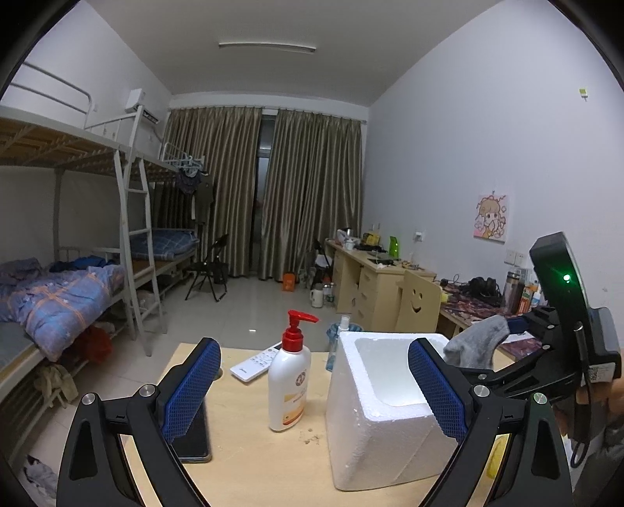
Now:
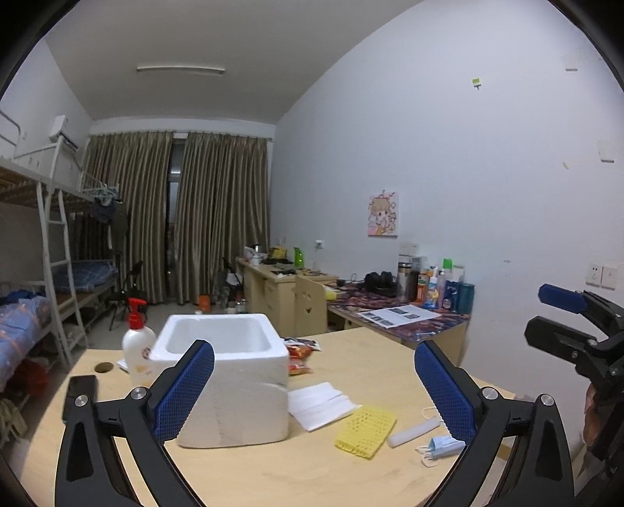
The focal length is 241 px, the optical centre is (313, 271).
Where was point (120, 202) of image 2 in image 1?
[205, 174]
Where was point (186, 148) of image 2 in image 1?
[276, 125]
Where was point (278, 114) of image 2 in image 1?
[372, 97]
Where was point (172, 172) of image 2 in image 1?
[262, 147]
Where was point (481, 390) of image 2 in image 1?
on the gripper
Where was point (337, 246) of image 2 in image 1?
[438, 242]
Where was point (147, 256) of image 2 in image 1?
[232, 229]
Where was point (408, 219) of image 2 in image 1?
[517, 226]
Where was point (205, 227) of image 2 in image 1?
[295, 205]
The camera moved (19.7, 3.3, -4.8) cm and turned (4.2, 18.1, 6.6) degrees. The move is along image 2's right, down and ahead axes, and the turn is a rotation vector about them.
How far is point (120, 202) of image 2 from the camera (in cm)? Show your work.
In image 1: (205, 174)
Lens distortion: too large to triangulate
Depth ~ 252.7 cm
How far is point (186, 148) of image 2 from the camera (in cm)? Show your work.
In image 1: (276, 125)
Lens distortion: too large to triangulate
Depth ~ 301.1 cm
